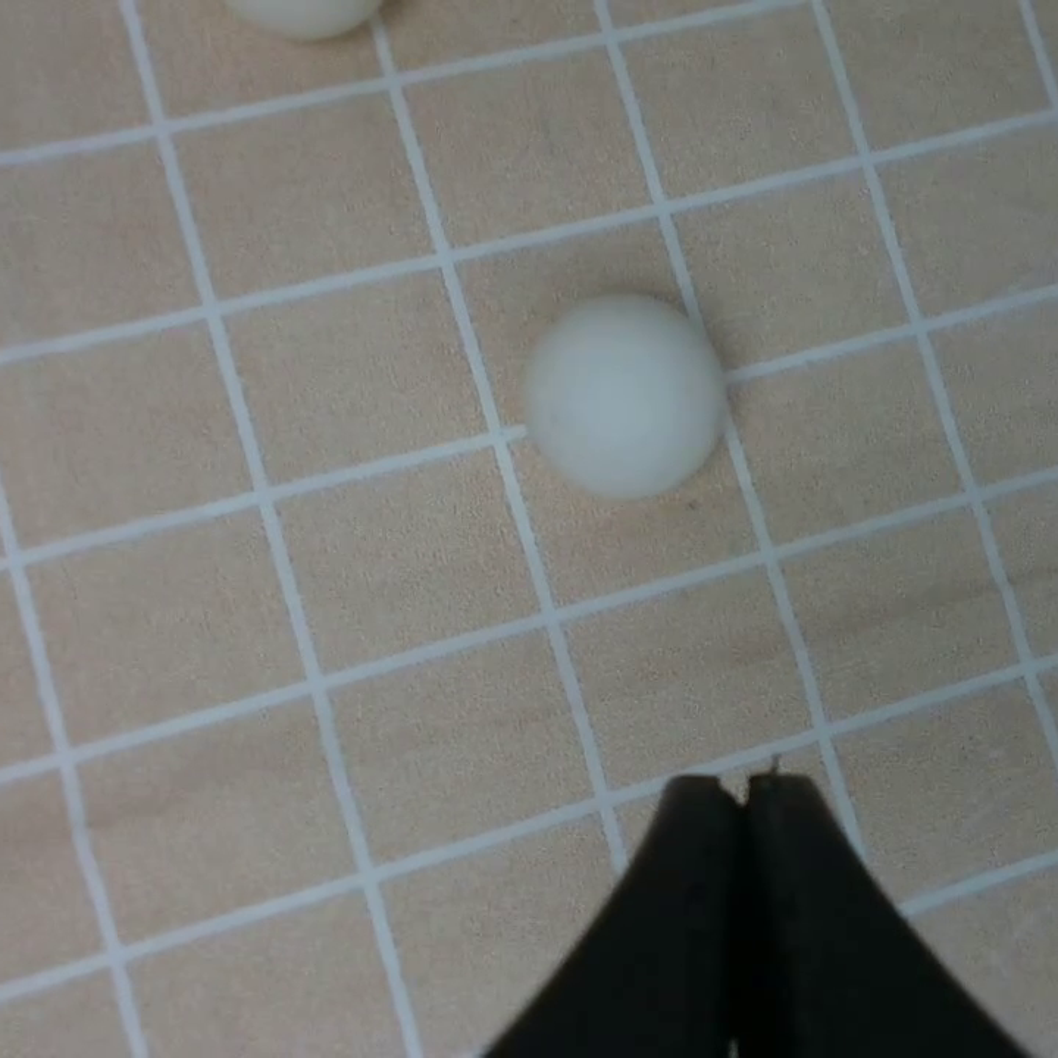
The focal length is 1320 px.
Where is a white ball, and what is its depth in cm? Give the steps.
Location: (623, 387)
Endpoints: (626, 296), (626, 497)
Size in the image = 497 - 296 = 201 px
Physical size ≈ 3.8 cm
Depth = focal length * physical size / size in the image = 1320 * 3.8 / 201 = 25.0 cm
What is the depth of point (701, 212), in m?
0.290
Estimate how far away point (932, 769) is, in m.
0.280
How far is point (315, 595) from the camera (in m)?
0.265
